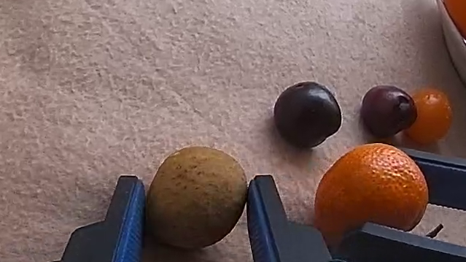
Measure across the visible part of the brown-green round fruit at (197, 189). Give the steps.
Actual size ≈ 2.9 cm
Edges: (186, 249), (206, 147)
Size in the image = √((206 - 186)² + (249 - 147)²) = 104 px
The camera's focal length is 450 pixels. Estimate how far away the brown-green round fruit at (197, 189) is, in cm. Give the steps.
Depth = focal length · actual size / size in the image = 450 · 2.9 / 104 = 12.5 cm
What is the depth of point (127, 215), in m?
0.102
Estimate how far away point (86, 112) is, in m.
0.139
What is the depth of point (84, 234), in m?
0.095
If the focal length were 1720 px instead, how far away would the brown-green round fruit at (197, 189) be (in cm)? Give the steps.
Depth = focal length · actual size / size in the image = 1720 · 2.9 / 104 = 48.0 cm
